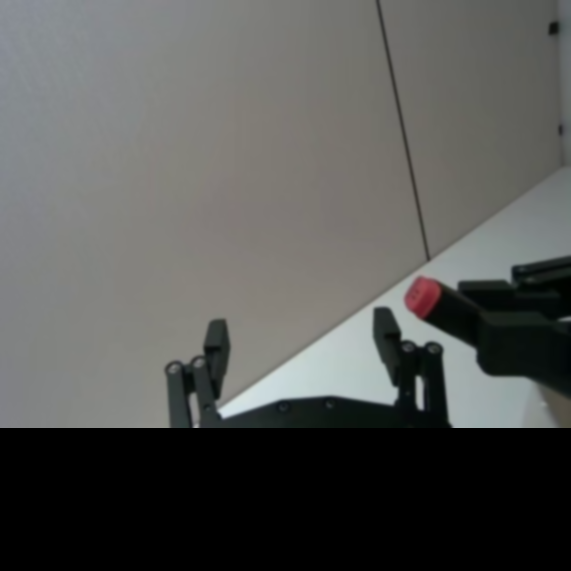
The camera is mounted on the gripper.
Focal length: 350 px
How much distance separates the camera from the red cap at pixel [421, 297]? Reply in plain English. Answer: Estimated at 0.135 meters.
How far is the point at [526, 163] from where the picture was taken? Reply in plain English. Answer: Somewhere near 0.622 meters.
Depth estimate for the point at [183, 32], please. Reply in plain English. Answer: About 0.311 meters.
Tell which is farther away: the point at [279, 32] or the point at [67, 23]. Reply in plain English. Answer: The point at [279, 32].
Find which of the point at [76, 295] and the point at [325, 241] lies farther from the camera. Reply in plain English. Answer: Looks like the point at [325, 241].
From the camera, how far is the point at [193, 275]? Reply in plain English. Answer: Depth: 0.340 meters.
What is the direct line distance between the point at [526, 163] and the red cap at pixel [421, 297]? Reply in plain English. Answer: approx 0.627 meters
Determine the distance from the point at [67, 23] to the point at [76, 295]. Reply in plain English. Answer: Best guess: 0.216 meters.
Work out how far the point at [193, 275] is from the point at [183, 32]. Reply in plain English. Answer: Estimated: 0.224 meters.
